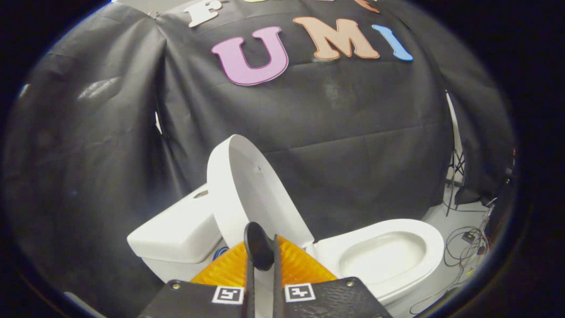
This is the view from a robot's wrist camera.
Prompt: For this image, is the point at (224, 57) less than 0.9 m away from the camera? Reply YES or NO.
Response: YES

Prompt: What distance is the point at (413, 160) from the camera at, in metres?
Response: It's about 0.681 m away.

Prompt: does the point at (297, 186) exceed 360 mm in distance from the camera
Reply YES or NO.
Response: YES

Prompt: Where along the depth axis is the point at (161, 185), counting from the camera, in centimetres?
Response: The camera is 49.4 cm from the point at (161, 185).

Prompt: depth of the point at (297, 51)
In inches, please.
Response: Close to 24.6 in.

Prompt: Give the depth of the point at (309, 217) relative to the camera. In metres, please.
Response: The depth is 0.751 m.

